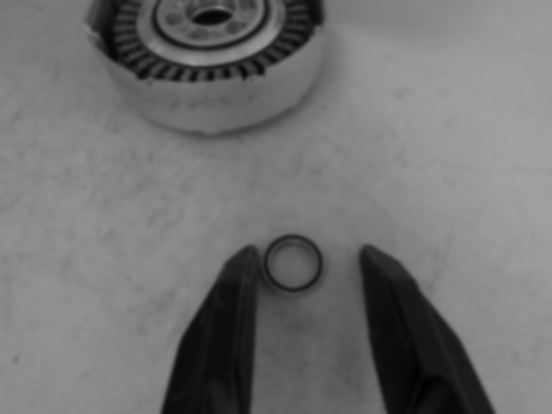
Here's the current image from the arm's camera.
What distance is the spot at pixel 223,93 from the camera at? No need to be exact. 0.12 m
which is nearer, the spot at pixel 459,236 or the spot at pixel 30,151 The spot at pixel 459,236
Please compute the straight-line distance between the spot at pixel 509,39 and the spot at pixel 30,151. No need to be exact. 0.22 m
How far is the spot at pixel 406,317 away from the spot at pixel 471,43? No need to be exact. 0.15 m
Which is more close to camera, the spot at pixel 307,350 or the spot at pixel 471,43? The spot at pixel 307,350
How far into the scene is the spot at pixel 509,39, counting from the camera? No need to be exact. 0.16 m
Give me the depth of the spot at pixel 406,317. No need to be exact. 0.07 m
